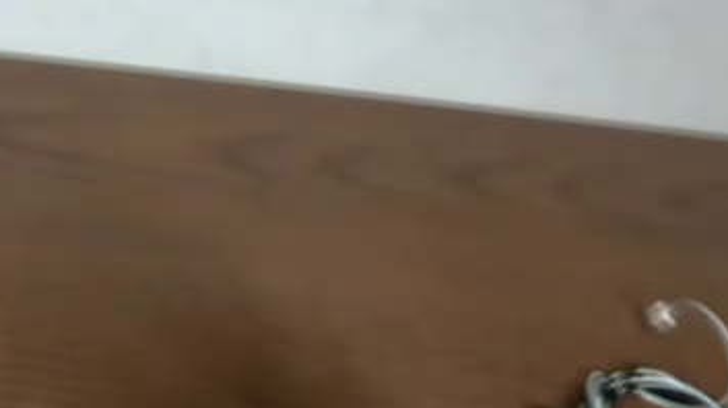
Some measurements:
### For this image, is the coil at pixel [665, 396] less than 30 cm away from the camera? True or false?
False

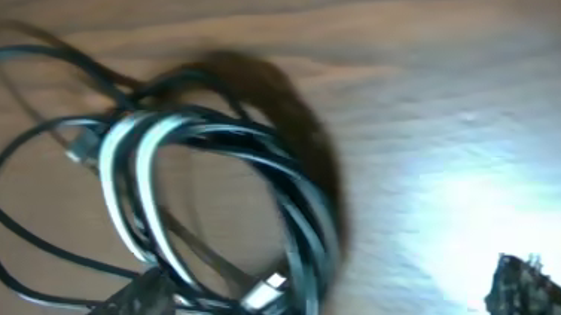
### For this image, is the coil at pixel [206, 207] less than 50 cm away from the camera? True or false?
True

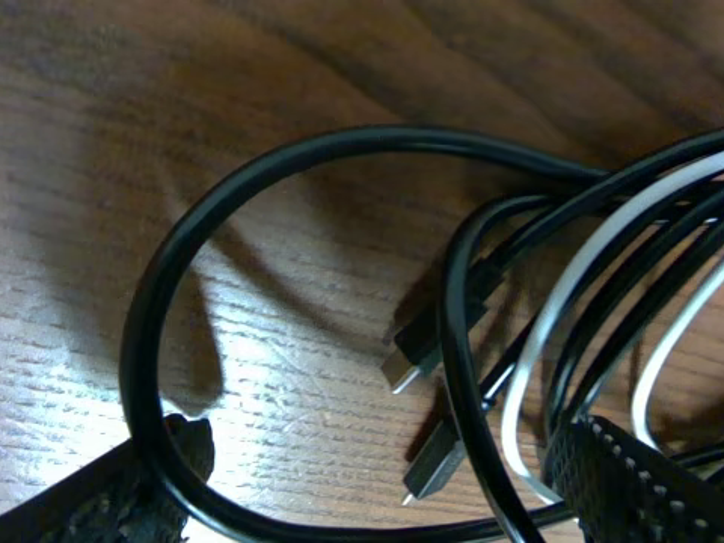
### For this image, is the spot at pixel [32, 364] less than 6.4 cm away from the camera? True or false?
False

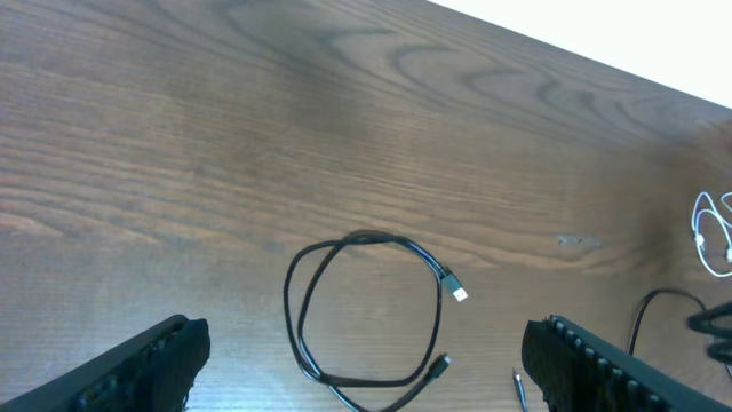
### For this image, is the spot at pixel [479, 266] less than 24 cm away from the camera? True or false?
False

